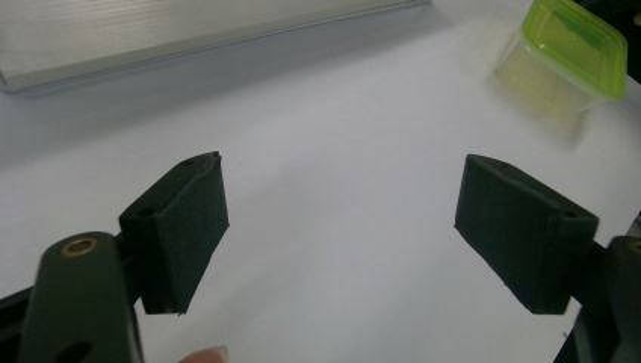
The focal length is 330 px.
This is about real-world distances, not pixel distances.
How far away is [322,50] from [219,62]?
0.090 m

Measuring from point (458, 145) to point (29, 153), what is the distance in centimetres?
28.8

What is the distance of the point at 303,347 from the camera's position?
6.45 inches

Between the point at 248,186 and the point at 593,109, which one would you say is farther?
the point at 593,109

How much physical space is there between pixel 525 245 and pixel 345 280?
120 mm

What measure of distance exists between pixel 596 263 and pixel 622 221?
1.028 feet

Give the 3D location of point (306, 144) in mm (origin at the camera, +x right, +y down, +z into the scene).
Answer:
(-10, -26, 227)

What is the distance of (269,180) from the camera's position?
0.669 feet

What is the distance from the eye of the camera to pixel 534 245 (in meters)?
0.079

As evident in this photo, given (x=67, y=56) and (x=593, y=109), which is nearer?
(x=67, y=56)

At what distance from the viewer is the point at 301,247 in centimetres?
19.0

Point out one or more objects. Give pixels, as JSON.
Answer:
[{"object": "green box", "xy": [564, 58]}]

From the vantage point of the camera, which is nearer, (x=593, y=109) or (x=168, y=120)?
(x=168, y=120)

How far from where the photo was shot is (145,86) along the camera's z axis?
0.686ft

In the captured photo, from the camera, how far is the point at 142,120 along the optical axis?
0.647ft

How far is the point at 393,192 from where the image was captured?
23.0 centimetres

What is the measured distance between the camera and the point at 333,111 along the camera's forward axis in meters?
0.250

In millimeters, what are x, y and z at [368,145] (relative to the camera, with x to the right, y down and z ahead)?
(35, -27, 244)
